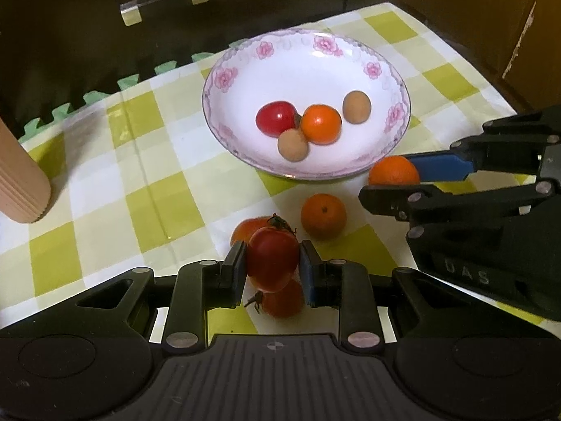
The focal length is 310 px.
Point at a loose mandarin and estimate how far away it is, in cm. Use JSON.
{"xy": [323, 215], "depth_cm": 21.1}
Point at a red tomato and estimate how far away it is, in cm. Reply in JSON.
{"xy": [273, 259], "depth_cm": 13.8}
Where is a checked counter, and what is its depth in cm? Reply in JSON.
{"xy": [119, 163], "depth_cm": 25.9}
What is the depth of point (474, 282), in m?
0.086
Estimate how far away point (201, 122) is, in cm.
28.2
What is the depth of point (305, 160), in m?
0.251
